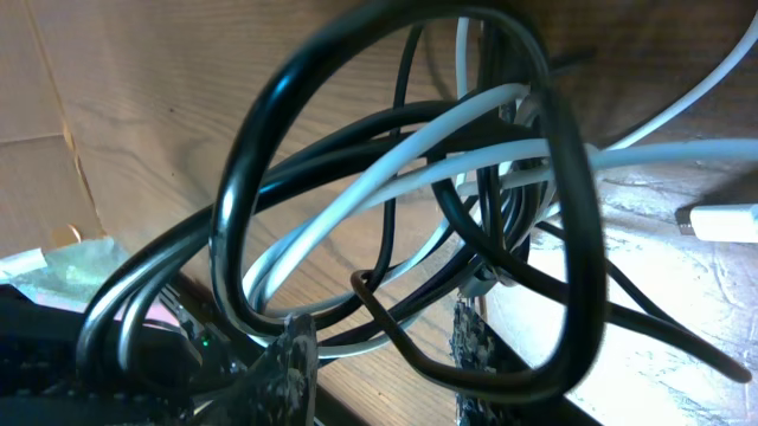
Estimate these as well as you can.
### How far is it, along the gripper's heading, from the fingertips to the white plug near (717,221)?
About 3.0 centimetres along the axis.

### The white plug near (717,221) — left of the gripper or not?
No.

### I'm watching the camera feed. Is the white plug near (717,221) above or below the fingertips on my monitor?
The white plug near (717,221) appears above the fingertips in the image.

